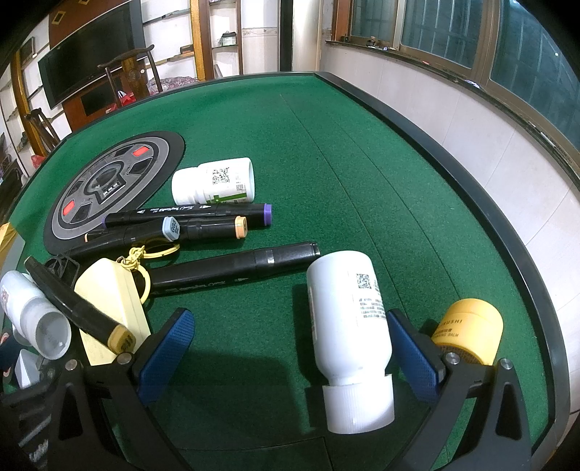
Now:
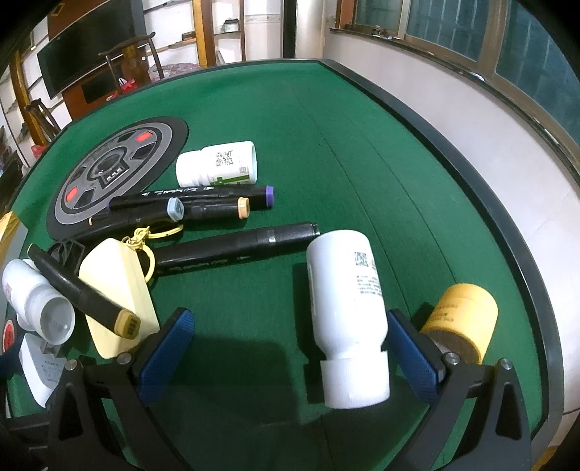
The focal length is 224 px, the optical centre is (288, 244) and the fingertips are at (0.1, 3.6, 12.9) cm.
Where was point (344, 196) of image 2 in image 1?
[342, 209]
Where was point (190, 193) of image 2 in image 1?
[187, 212]
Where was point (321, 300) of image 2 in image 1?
[322, 324]
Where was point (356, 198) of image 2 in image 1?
[354, 212]
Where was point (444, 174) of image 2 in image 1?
[441, 182]
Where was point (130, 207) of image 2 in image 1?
[126, 225]
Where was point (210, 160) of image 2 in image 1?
[207, 177]
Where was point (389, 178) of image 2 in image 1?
[385, 189]
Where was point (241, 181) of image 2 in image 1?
[239, 199]
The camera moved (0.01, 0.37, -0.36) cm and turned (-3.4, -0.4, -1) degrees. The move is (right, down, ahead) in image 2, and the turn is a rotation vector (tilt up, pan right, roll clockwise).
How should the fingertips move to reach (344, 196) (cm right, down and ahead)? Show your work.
In image 1: (342, 209)
Lens distortion: small
Corrected for the turn = (342, 209) rotated by (3.4, 0.4, 1) degrees = (345, 196)
Shift in x = 345 - 344 = 1 px, too small to triangulate
Estimated depth ≈ 16.4 cm
Right of the camera ≈ 4.2 cm
Down from the camera ≈ -3.7 cm
Offset = (right, down, depth) - fingertips = (4.2, -3.7, 16.4) - (0.1, 3.6, 12.9) = (4.1, -7.3, 3.5) cm
Between the fingers? no
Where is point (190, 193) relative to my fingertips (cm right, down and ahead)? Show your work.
In image 1: (187, 212)
Lens distortion: small
Corrected for the turn = (187, 212) rotated by (3.4, 0.4, 1) degrees = (189, 197)
Shift in y = 197 - 193 = 4 px, too small to triangulate
Estimated depth ≈ 13.9 cm
Right of the camera ≈ -6.7 cm
Down from the camera ≈ -3.4 cm
Offset = (right, down, depth) - fingertips = (-6.7, -3.4, 13.9) - (0.1, 3.6, 12.9) = (-6.8, -7.0, 1.0) cm
Between the fingers? no
